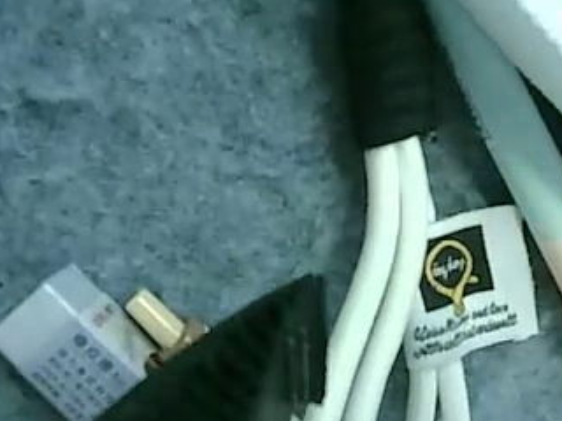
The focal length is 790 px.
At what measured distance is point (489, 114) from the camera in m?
0.147

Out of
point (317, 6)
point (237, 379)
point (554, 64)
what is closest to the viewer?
point (237, 379)

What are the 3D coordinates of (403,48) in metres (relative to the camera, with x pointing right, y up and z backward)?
(0.022, 0.029, -0.139)

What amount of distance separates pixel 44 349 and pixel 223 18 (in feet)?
0.225

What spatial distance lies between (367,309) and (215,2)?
0.065 metres

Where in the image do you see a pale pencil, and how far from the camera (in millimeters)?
[522,174], 150 millimeters

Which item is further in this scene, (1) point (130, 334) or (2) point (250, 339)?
(1) point (130, 334)

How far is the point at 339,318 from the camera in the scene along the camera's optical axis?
147 millimetres

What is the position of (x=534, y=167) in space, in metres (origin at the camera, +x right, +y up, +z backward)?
(0.049, 0.008, -0.149)

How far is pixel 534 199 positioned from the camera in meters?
0.151

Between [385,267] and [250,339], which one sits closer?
[250,339]

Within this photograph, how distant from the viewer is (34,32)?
155mm

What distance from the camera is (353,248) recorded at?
6.27 inches

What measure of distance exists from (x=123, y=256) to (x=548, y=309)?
8.6 cm

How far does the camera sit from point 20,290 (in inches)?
6.40

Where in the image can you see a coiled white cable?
[394, 311]

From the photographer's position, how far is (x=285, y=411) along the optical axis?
0.375 feet

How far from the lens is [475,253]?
0.149m

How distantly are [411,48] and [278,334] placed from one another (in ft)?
0.192

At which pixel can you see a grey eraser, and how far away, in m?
(67,344), 0.148 m
